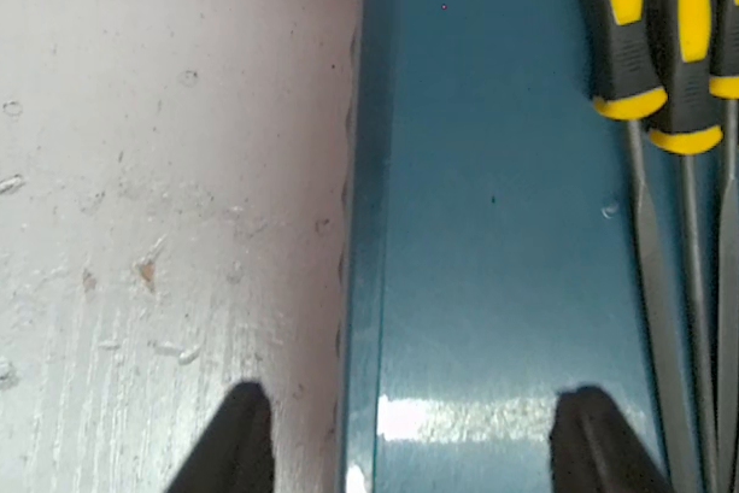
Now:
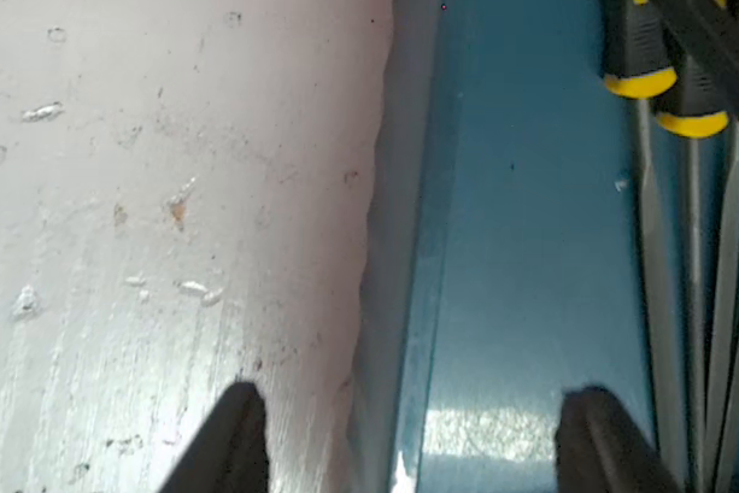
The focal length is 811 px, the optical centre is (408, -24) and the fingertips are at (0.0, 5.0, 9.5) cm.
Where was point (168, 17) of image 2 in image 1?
[122, 81]
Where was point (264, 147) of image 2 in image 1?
[230, 202]
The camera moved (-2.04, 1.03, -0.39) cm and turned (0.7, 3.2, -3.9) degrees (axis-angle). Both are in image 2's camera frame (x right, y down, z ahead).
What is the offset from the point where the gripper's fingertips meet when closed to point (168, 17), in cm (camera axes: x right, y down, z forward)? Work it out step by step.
Match in image 1: (122, 81)
Lens distortion: small
Corrected for the turn = (122, 81) rotated by (-0.7, -3.2, 3.9) degrees = (62, 72)
Disparity in x = 62 - 168 = -106 px
Pixels from centre = 62 - 408 = -346 px
Depth = (focal length * move right - pixels from centre * move ahead) / disparity = (811 * (-2.04) - (-346) * (-0.39)) / (-106) = (-1654.44 - 134.94) / (-106) = -1789.38 / (-106) = 16.9 cm
Right of the camera = (x - centre x) * depth / focal length = (168 - 408) * 16.9 / 811 = -5.0 cm
Down from the camera = (y - centre y) * depth / focal length = (17 - (-24)) * 16.9 / 811 = 0.9 cm
From the fingertips = (right, down, depth) - fingertips = (-5.0, 0.9, 16.9) - (0.0, 5.0, 9.5) = (-5.0, -4.1, 7.4) cm
Between the fingers? no
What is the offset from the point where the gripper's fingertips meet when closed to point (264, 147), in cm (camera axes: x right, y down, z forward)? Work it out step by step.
Match in image 1: (230, 202)
Lens distortion: small
Corrected for the turn = (230, 202) rotated by (-0.7, -3.2, 3.9) degrees = (166, 202)
Disparity in x = 166 - 264 = -98 px
Pixels from centre = 166 - 408 = -242 px
Depth = (focal length * move right - pixels from centre * move ahead) / disparity = (811 * (-2.04) - (-242) * (-0.39)) / (-98) = (-1654.44 - 94.38) / (-98) = -1748.82 / (-98) = 17.8 cm
Right of the camera ~ -3.2 cm
Down from the camera ~ 3.5 cm
From the fingertips = (right, down, depth) - fingertips = (-3.2, 3.5, 17.8) - (0.0, 5.0, 9.5) = (-3.2, -1.5, 8.3) cm
Between the fingers? no
